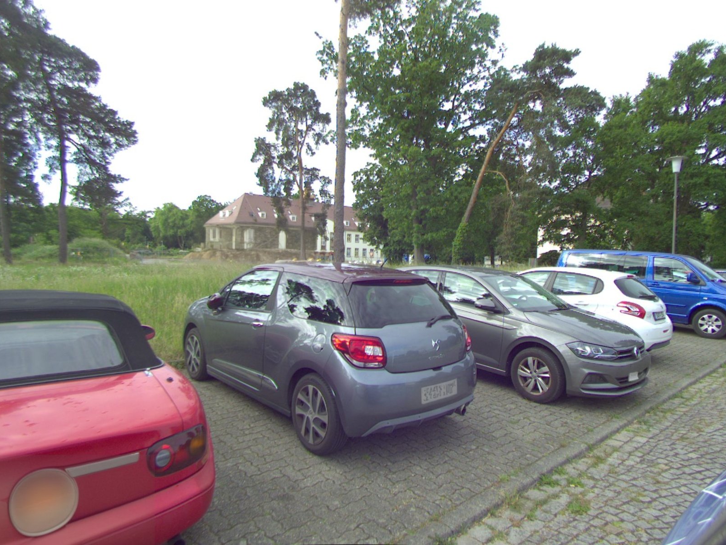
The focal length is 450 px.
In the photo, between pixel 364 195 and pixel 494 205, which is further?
pixel 364 195

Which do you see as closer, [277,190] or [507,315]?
[507,315]

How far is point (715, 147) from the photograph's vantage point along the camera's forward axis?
5233 centimetres

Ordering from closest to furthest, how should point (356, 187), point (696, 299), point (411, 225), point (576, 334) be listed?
point (576, 334) < point (696, 299) < point (411, 225) < point (356, 187)

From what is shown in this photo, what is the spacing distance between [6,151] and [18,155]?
1009 mm

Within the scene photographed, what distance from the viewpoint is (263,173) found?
53263 mm

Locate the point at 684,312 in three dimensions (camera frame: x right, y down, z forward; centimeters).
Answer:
(776, 93, 1102)

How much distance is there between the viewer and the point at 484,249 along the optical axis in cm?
7572

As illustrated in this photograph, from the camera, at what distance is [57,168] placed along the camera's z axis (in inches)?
1433

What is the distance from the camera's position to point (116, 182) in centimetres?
4132

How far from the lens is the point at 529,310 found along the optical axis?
5.43 metres

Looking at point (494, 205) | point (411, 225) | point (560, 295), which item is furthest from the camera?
point (411, 225)

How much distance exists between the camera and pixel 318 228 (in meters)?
52.9

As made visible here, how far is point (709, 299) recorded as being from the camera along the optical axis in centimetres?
1063

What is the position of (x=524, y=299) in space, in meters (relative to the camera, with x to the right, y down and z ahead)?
(2.12, 0.34, 5.96)

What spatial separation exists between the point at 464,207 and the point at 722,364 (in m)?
37.3

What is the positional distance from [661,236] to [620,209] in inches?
503

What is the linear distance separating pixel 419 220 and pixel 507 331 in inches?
1562

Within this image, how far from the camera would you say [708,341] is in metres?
9.78

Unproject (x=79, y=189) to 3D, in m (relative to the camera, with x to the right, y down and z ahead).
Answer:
(-25.63, -7.21, 40.24)

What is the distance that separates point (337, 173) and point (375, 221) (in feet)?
170

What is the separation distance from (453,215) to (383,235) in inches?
1097

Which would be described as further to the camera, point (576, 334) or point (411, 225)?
point (411, 225)
